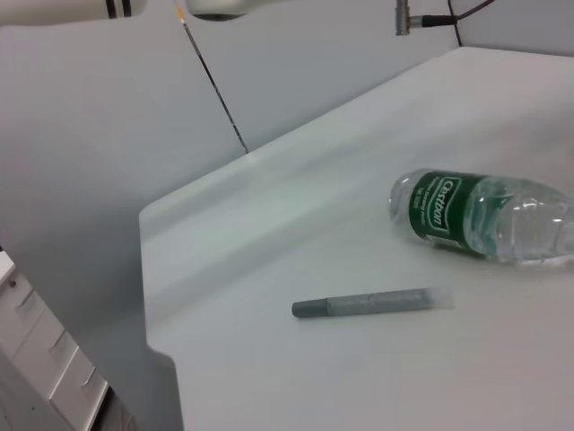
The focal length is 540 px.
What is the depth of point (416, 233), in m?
0.45
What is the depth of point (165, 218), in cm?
78.4
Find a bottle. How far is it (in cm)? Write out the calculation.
Position in the image: (505, 219)
Opposite edges: (478, 254), (486, 176)
Span in pixels = √((486 - 478)² + (254 - 176)²) = 78 px
Actual span ≈ 5.8 cm
Distance = focal length × actual span / span in pixels = 540 × 5.8 / 78 = 40.2 cm
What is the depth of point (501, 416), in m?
0.30
